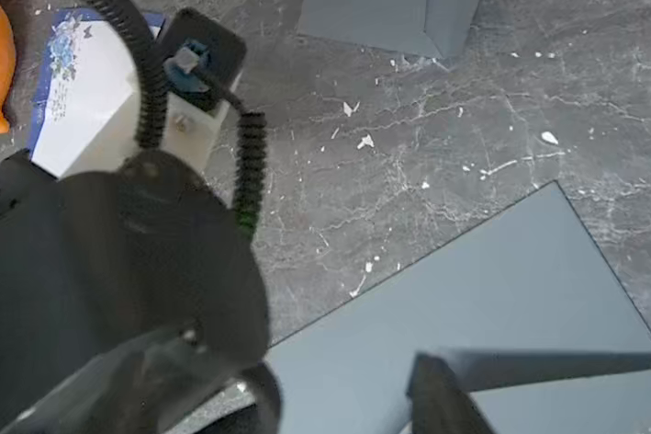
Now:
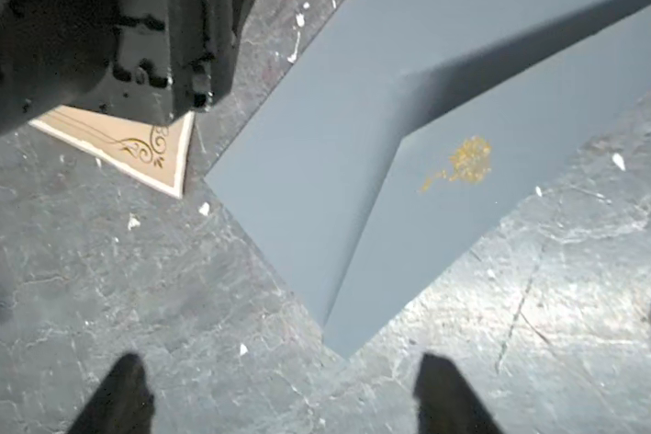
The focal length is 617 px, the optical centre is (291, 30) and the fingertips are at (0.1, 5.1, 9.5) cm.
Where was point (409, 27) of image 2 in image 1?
[451, 309]
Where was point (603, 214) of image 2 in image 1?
out of view
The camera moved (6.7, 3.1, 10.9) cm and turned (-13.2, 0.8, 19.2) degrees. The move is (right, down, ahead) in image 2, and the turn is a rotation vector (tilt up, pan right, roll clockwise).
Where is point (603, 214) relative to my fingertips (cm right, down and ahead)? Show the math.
Same point in image 1: out of view, so can't triangulate
Depth by eye ≈ 24.4 cm
Right of the camera ≈ 12.4 cm
Down from the camera ≈ 6.8 cm
From the fingertips = (right, down, depth) - fingertips = (12.4, 6.8, 24.4) - (0.1, 5.1, 9.5) = (12.3, 1.7, 14.9) cm
Between the fingers? no
